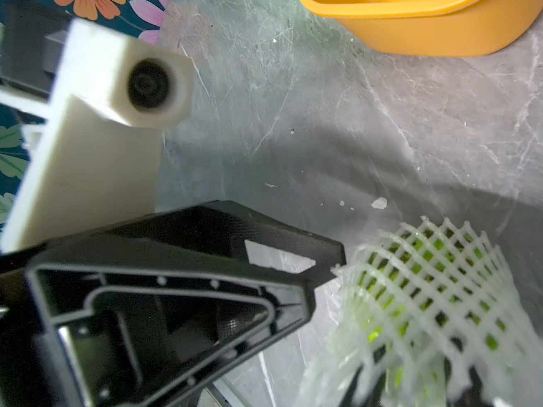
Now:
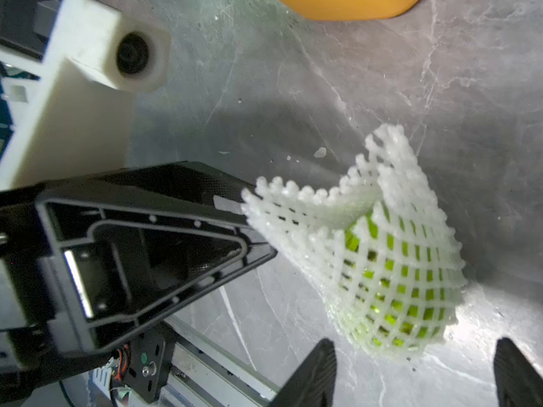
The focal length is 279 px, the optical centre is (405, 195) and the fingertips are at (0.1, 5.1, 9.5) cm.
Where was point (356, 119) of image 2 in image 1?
[426, 171]
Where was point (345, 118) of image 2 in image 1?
[412, 167]
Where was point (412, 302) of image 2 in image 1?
out of view
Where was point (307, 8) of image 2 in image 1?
[378, 40]
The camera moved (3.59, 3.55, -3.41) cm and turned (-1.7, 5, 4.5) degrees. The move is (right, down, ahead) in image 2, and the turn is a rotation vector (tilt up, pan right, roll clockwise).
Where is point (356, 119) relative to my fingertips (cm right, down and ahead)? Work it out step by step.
In image 1: (426, 171)
Lens distortion: small
Corrected for the turn = (426, 171) rotated by (1.7, -5, -4.5) degrees = (399, 162)
Shift in x = 399 − 356 = 43 px
Pixels from centre = 399 − 405 = -6 px
Depth = (focal length × move right − pixels from centre × move ahead) / shift = (279 × 3.59 − (-6) × (-3.41)) / 43 = (1001.61 − 20.46) / 43 = 981.15 / 43 = 22.8 cm
Right of the camera ≈ -4.0 cm
Down from the camera ≈ -5.8 cm
Offset = (right, down, depth) − fingertips = (-4.0, -5.8, 22.8) − (0.1, 5.1, 9.5) = (-4.1, -10.9, 13.3) cm
Between the fingers? no
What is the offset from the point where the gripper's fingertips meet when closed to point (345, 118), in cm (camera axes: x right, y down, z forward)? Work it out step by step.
In image 1: (412, 167)
Lens distortion: small, but non-square pixels can throw off triangulation
Depth by eye ≈ 23.1 cm
Right of the camera ≈ -5.1 cm
Down from the camera ≈ -6.0 cm
Offset = (right, down, depth) − fingertips = (-5.1, -6.0, 23.1) − (0.1, 5.1, 9.5) = (-5.2, -11.1, 13.6) cm
Between the fingers? no
